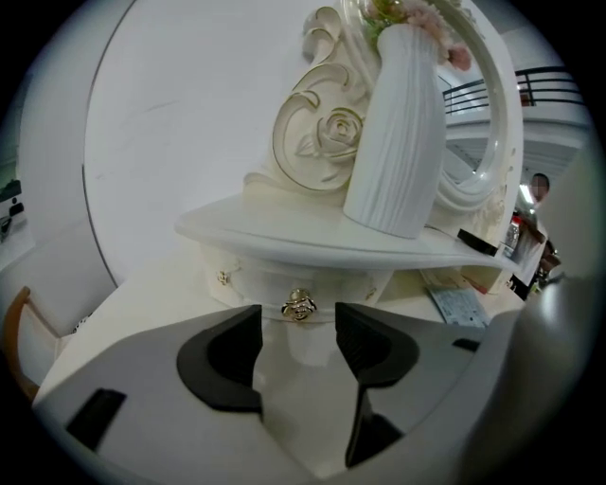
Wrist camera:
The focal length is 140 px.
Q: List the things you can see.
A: I can see a white vanity with a drawer and gold knob, a ribbed vase with flowers, a framed mirror, a chair, a person, a dark railing and my gripper.
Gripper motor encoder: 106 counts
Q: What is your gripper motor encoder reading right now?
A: My gripper motor encoder reads 106 counts.
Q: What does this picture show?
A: It shows my gripper's black-tipped jaws open in front of a small drawer with an ornate gold knob on a white vanity that holds a vase and a mirror.
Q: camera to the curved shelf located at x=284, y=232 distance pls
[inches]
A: 3.4 inches
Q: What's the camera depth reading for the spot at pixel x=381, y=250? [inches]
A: 3.4 inches
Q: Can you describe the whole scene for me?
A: A white dressing table with carved, gold-trimmed decoration stands against a plain pale wall, and a white ribbed vase of flowers sits on its raised shelf in front of a mirror. Below the shelf is a small drawer with a gold knob, and my open gripper is in front of it. A person stands in the background on the right, and part of a wooden-framed chair shows on the left.
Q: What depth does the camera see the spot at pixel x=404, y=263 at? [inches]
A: 3.4 inches
